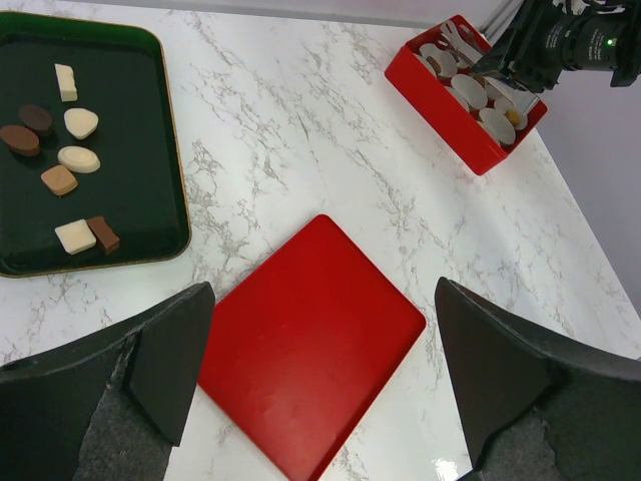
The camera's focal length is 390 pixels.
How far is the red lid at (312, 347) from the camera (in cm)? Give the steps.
True span: about 24.5 cm
Endpoints: (235, 422), (385, 278)
Span in pixels = sqrt((385 - 235)^2 + (422 - 278)^2) = 208 px
Depth = focal length * true span / span in pixels = 390 * 24.5 / 208 = 45.9 cm
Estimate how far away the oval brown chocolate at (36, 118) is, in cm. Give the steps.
True span: about 3.9 cm
Endpoints: (23, 105), (50, 132)
Span in pixels = sqrt((50 - 23)^2 + (132 - 105)^2) = 38 px
Depth = focal length * true span / span in pixels = 390 * 3.9 / 38 = 40.0 cm
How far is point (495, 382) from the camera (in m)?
0.10
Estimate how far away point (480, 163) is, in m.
0.65
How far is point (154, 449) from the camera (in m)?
0.10
